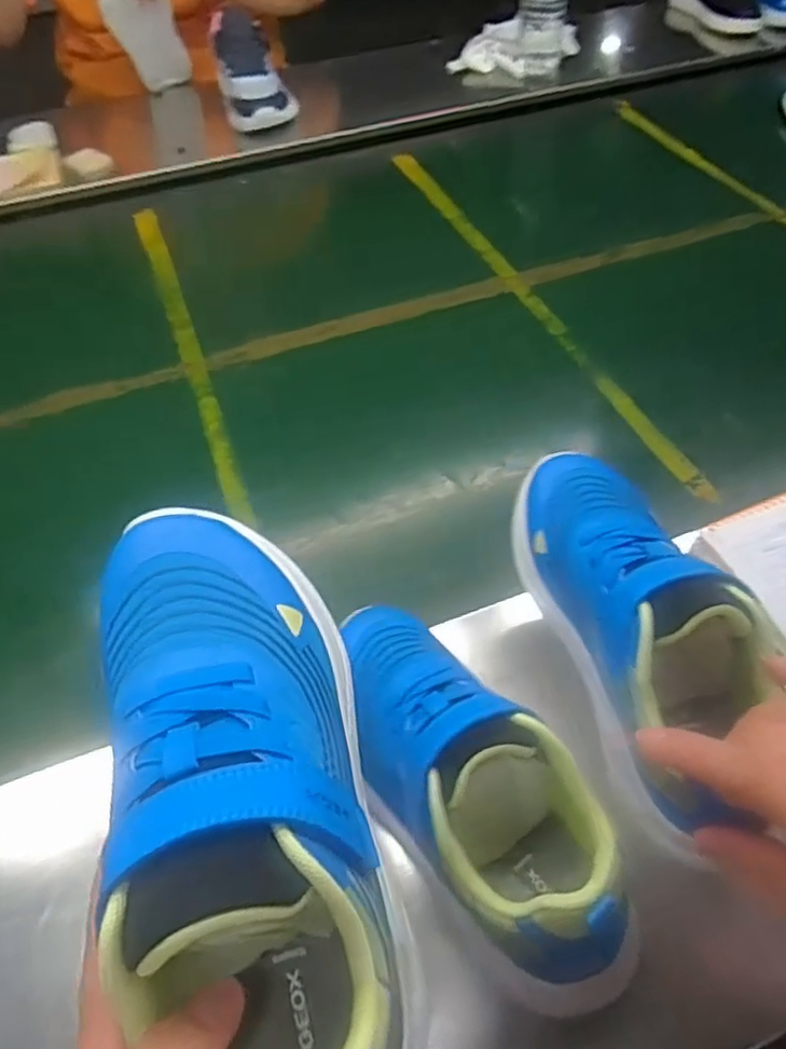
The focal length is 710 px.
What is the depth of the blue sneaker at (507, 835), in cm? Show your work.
Opposite edges: (352, 612), (624, 991)
Real size across the view ≈ 23.8 cm
Size in pixels = √((624 − 352)² + (991 − 612)²) = 467 px
Distance = focal length × real size ÷ size in pixels = 710 × 23.8 ÷ 467 = 36.2 cm
